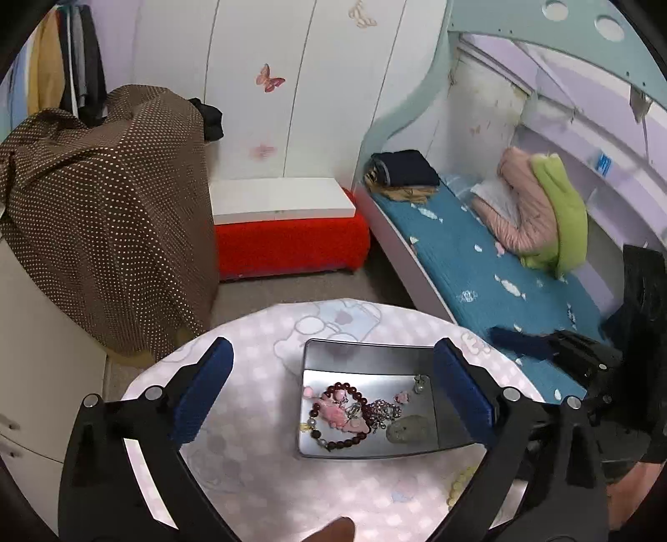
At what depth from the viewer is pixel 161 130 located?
1.356 ft

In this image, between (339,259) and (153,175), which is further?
(339,259)

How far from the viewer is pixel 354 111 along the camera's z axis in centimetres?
105.5

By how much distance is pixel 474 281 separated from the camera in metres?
0.837

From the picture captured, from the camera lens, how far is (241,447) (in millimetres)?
176

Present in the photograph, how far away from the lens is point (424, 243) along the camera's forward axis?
36.93 inches

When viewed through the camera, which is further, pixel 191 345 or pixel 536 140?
pixel 536 140

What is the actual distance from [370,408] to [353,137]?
48.03 inches

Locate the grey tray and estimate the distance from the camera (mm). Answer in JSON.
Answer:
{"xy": [317, 355], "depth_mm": 213}

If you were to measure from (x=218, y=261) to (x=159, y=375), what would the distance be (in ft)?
2.618

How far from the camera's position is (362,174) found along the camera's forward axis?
125.4cm

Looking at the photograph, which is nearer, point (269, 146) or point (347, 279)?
point (269, 146)

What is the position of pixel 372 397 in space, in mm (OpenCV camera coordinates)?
(38, 130, 231)

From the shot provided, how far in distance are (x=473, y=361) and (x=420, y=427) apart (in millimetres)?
122

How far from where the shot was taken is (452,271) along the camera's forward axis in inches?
33.45

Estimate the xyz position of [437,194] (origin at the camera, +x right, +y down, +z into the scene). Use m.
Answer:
(0.565, -0.404, 1.287)

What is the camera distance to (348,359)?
21.9 centimetres

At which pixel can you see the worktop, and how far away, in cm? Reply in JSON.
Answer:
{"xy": [259, 363], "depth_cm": 23.9}

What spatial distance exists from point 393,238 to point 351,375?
853mm
